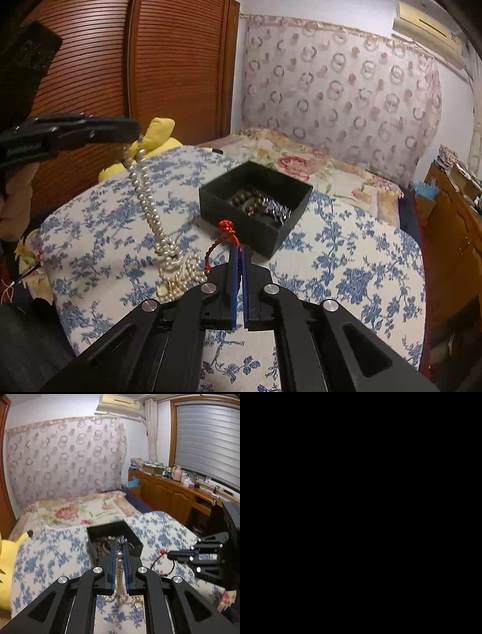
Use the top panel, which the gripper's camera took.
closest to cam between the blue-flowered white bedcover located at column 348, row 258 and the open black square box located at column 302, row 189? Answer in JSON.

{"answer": "blue-flowered white bedcover"}

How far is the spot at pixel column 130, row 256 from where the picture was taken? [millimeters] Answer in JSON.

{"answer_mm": 218}

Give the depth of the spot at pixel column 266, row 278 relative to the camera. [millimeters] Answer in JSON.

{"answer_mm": 89}

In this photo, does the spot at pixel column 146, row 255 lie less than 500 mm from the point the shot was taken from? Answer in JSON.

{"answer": true}

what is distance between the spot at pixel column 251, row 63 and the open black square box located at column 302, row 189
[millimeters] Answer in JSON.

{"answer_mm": 2210}

